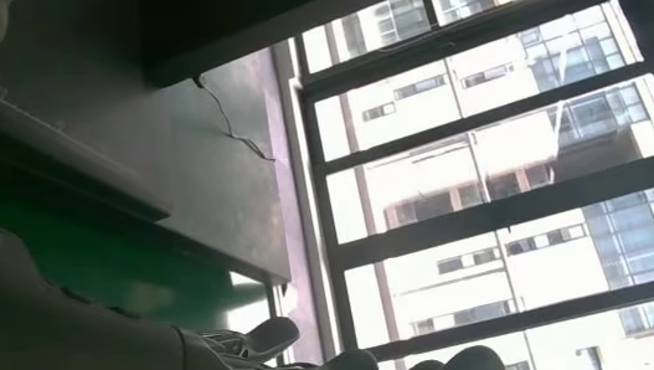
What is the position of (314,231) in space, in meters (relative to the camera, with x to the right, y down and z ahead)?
(-0.063, 0.260, 2.943)

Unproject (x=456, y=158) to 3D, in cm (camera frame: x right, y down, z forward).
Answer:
(71.6, -14.4, 293.6)

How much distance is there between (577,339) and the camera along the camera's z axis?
7.769 ft

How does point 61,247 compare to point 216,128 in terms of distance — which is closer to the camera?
point 61,247

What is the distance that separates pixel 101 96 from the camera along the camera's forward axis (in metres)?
0.50

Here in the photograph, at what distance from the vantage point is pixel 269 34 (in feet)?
1.80

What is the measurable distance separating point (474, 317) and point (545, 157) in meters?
0.90

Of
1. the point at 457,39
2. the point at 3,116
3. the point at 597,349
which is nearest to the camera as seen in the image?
the point at 3,116

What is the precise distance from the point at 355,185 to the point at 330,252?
16.67 inches

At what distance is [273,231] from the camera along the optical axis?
33.24 inches

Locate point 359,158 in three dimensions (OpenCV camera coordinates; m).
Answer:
(0.197, -0.153, 3.183)

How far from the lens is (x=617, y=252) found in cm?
241.0

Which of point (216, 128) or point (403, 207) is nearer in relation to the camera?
point (216, 128)

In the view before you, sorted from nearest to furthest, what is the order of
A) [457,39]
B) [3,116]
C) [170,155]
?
[3,116]
[170,155]
[457,39]

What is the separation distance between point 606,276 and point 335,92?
189.6 cm

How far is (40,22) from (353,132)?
286.2 centimetres

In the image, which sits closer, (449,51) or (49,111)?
(49,111)

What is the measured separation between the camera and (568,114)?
2731mm

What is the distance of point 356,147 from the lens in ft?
10.61

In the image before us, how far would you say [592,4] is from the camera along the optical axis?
2.86 meters

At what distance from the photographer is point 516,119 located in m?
2.85

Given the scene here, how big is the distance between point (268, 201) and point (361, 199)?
7.391 feet

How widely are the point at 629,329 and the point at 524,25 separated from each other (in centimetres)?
171.5
